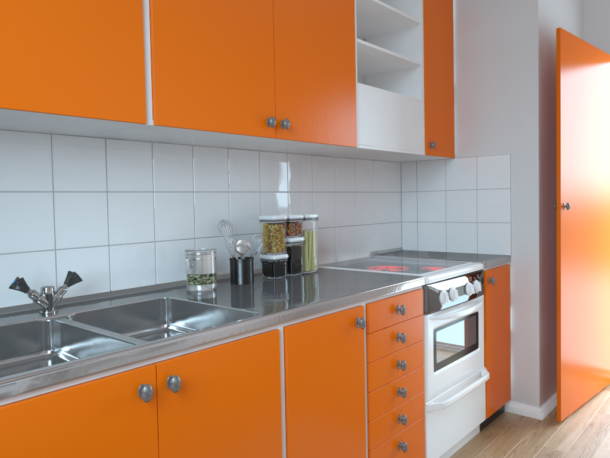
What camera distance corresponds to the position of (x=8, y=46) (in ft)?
4.11

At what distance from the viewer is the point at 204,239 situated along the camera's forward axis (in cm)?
215

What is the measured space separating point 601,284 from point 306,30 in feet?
7.77

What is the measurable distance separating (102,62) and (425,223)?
2.26m

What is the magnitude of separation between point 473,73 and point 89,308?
2400 millimetres

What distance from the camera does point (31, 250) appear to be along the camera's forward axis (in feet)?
5.40

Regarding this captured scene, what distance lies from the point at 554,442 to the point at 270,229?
68.3 inches

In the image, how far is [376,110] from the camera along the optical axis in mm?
2462

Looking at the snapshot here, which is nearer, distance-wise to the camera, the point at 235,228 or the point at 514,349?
the point at 235,228

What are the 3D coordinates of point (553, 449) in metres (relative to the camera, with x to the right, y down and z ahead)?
(1.23, 1.06, 2.46)

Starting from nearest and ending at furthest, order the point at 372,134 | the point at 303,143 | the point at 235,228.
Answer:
1. the point at 303,143
2. the point at 235,228
3. the point at 372,134

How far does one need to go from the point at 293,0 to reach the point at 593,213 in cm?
215

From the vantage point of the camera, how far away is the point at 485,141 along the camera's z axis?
295 centimetres

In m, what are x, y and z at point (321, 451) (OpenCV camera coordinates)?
(0.10, 0.71, 1.65)

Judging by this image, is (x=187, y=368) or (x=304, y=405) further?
(x=304, y=405)

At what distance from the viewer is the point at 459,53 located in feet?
9.92

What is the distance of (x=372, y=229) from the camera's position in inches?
121

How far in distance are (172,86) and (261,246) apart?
0.83m

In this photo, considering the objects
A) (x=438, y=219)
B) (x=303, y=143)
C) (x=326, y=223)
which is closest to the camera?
(x=303, y=143)

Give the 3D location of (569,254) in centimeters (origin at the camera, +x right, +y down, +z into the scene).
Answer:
(147, 16, 278)

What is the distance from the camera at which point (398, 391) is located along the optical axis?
200 centimetres

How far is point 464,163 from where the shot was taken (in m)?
3.03

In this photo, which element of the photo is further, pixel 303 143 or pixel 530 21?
pixel 530 21
